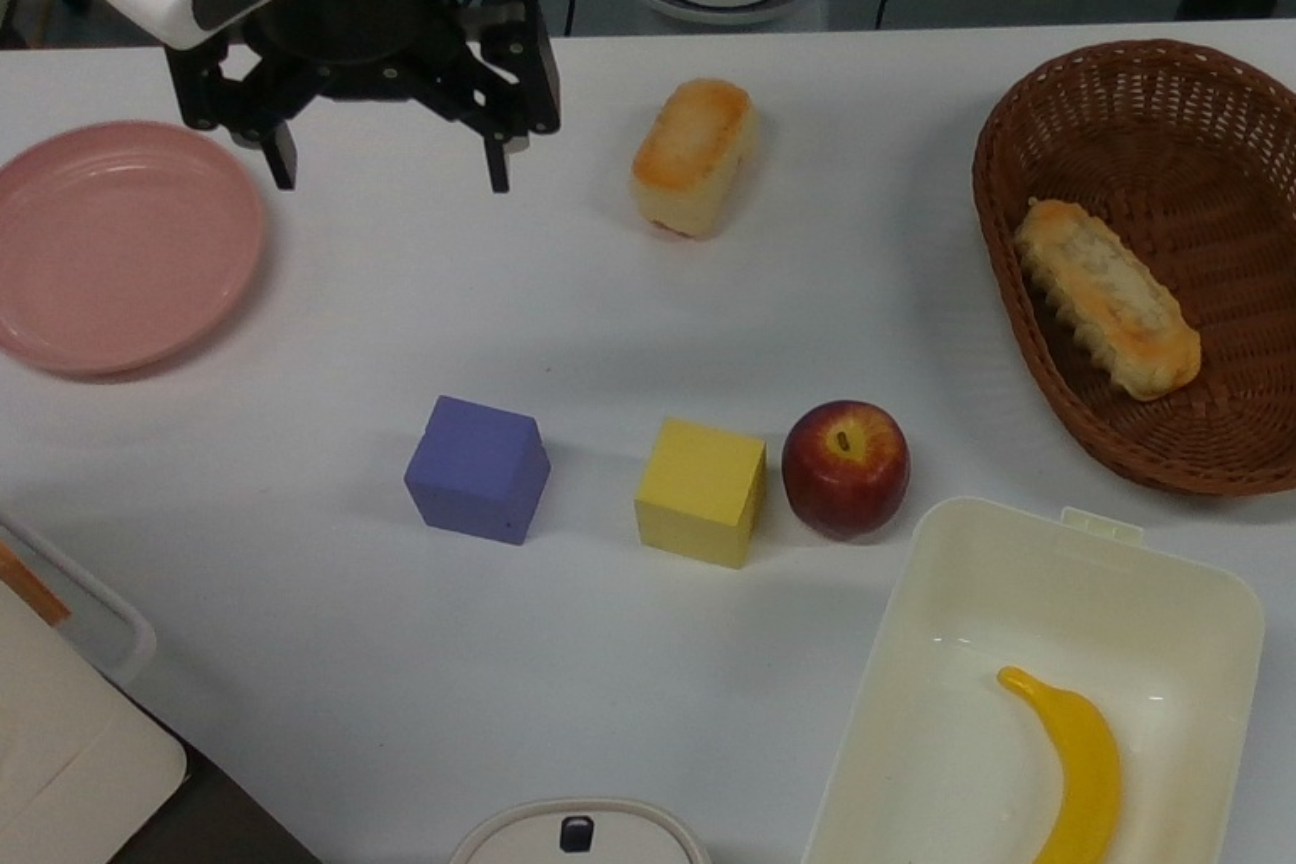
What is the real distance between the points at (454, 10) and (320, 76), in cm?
5.9
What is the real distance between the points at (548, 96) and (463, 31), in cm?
5.4
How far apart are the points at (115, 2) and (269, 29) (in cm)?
7.8
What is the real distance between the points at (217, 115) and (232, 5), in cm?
14.3
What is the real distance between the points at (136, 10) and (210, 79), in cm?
13.5
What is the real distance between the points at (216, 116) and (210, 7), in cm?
14.7
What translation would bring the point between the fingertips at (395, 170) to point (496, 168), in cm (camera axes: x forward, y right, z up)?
-1.5, 4.9, -0.3
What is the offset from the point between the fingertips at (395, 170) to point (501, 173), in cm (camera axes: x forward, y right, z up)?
-1.1, 5.0, -0.5
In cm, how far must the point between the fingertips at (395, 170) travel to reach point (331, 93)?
6.9
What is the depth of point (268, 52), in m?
0.584
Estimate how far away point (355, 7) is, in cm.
53.1
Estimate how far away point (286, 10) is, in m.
0.532
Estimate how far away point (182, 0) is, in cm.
47.1
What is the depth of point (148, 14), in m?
0.468
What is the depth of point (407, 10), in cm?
54.9
